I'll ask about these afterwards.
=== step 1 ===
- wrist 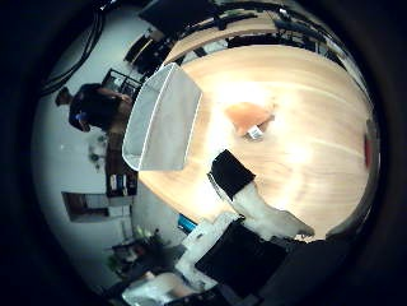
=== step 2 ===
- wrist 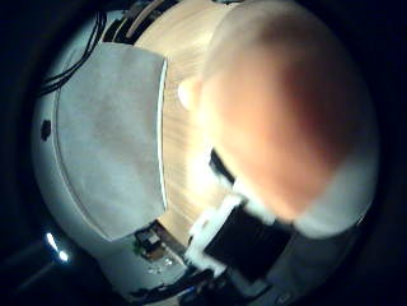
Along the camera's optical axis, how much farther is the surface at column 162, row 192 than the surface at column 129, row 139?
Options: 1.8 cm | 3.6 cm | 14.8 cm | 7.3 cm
7.3 cm
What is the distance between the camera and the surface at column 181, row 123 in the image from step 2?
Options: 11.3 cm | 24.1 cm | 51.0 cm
11.3 cm
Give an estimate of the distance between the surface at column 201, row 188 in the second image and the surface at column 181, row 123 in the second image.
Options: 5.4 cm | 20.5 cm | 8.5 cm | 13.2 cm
8.5 cm
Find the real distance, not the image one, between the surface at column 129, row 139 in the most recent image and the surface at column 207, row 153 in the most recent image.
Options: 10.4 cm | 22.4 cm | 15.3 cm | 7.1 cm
10.4 cm
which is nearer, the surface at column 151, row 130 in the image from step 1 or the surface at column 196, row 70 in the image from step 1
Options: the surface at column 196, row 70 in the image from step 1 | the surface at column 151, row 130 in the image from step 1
the surface at column 151, row 130 in the image from step 1
